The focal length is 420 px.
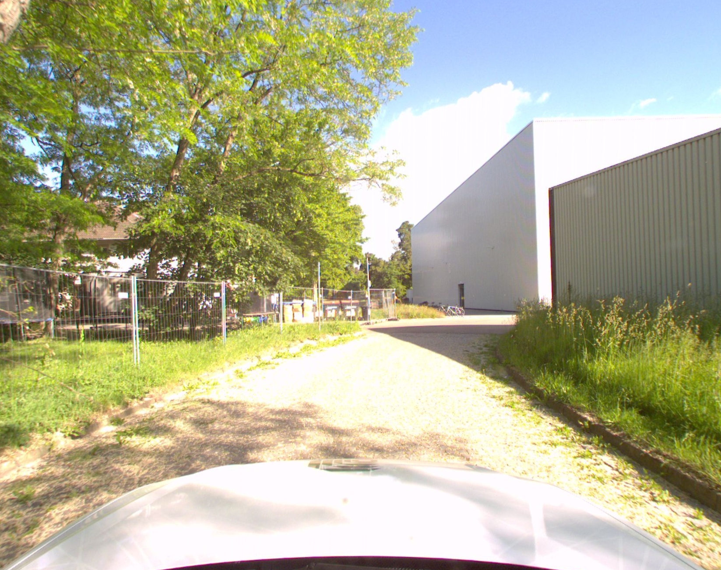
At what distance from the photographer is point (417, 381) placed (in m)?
7.52

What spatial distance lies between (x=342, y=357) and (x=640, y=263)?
9106mm

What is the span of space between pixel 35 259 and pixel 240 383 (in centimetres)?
545

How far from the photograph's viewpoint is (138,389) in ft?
20.9

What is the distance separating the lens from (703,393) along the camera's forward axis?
14.3 feet

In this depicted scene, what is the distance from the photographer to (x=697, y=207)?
10.9 m

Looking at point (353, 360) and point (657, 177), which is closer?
point (353, 360)

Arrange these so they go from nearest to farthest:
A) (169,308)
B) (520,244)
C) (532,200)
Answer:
1. (169,308)
2. (532,200)
3. (520,244)

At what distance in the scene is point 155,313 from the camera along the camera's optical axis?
13.1m

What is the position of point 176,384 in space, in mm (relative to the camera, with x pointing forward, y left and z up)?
(7335, 3312, -1753)

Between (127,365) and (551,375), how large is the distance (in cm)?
717

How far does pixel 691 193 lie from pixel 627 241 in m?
2.47

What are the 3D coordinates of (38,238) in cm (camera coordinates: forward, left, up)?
(931, 740, 105)

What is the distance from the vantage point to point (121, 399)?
5885 mm

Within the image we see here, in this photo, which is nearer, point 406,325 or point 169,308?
point 169,308

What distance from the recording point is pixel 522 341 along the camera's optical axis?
9847 mm

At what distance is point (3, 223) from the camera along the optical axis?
18407 millimetres

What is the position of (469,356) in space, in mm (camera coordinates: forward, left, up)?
(10920, -2701, -1806)

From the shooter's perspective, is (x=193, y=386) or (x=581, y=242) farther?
(x=581, y=242)

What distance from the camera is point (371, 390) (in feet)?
22.2

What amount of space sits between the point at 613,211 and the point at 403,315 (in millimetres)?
18348

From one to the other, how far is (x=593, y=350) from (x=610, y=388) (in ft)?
3.95

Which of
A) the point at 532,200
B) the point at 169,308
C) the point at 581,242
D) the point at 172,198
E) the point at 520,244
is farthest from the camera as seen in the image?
the point at 520,244
